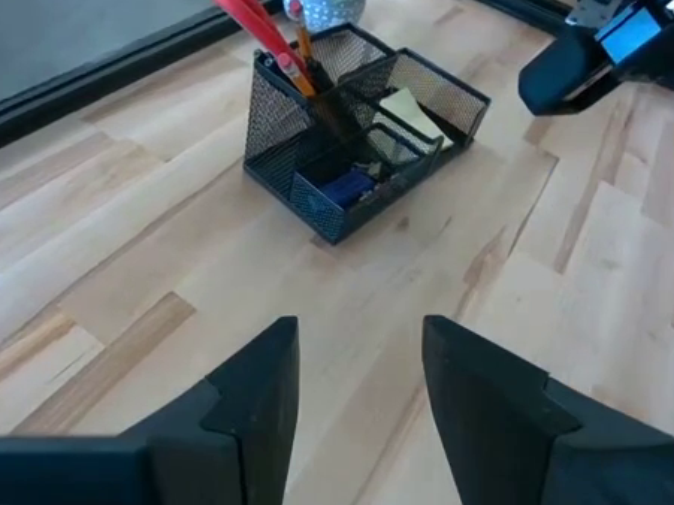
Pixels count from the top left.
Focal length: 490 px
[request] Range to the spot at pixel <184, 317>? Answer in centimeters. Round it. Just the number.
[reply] 30
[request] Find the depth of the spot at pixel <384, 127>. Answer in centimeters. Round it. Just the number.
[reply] 40
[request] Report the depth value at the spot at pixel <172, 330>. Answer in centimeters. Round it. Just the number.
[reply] 29
